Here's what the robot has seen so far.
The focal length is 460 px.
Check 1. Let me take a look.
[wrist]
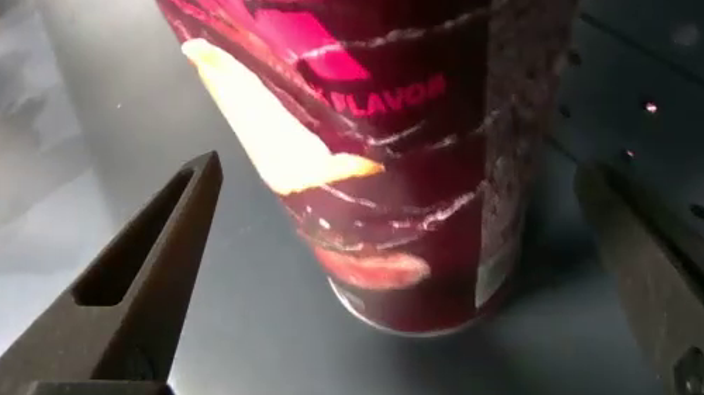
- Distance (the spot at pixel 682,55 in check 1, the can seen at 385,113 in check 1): 9.1 centimeters
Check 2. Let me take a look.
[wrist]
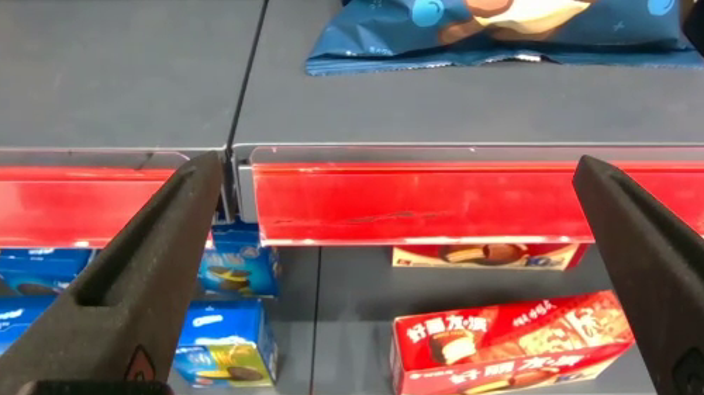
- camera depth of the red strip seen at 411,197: 20.8 centimeters
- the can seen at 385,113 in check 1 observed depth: 5.9 centimeters
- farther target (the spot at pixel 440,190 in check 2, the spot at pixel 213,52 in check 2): The spot at pixel 213,52 in check 2
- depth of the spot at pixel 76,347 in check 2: 6.9 centimeters
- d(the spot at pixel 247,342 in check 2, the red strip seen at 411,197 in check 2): 30.8 centimeters
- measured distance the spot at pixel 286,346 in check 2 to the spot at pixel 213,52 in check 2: 41.1 centimeters
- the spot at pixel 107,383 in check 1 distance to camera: 6.3 centimeters
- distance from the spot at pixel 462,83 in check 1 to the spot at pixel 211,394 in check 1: 15.0 centimeters
